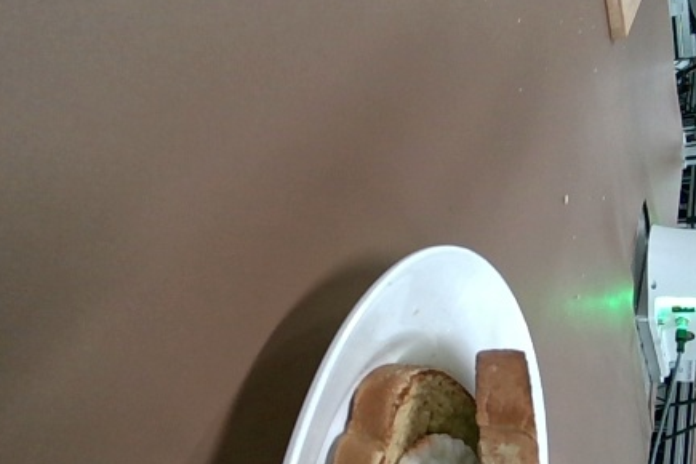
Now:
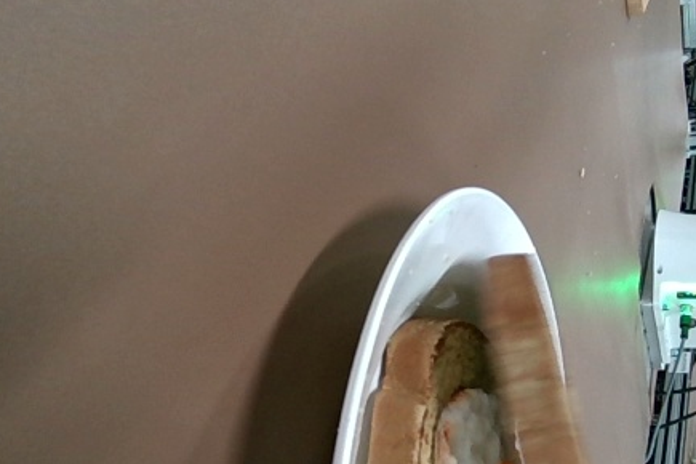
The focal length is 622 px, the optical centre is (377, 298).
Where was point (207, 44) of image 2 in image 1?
[179, 136]
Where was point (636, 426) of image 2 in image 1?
[634, 440]
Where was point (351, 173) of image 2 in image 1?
[322, 233]
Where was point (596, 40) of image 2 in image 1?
[577, 69]
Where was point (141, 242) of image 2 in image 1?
[122, 321]
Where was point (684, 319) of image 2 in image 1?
[679, 332]
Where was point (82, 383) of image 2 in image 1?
[71, 452]
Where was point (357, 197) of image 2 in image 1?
[329, 254]
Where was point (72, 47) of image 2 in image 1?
[56, 158]
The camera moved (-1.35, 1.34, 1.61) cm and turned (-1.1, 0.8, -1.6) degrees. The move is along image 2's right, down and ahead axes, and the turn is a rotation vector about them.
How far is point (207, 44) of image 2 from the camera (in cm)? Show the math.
In image 1: (179, 136)
Lens distortion: small
Corrected for the turn = (179, 136) rotated by (1.1, -0.8, 1.6) degrees = (173, 117)
Shift in y = 117 - 44 = 73 px
Pixels from centre = 117 - 298 = -181 px
Depth = (focal length * move down - pixels from centre * move ahead) / shift = (622 * 1.34 - (-181) * 1.61) / 73 = (833.48 - (-291.41)) / 73 = 1124.89 / 73 = 15.4 cm
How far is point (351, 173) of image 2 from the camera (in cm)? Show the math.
In image 1: (322, 233)
Lens distortion: small
Corrected for the turn = (322, 233) rotated by (1.1, -0.8, 1.6) degrees = (315, 219)
Shift in y = 219 - 173 = 46 px
Pixels from centre = 219 - 298 = -79 px
Depth = (focal length * move down - pixels from centre * move ahead) / shift = (622 * 1.34 - (-79) * 1.61) / 46 = (833.48 - (-127.19)) / 46 = 960.67 / 46 = 20.9 cm
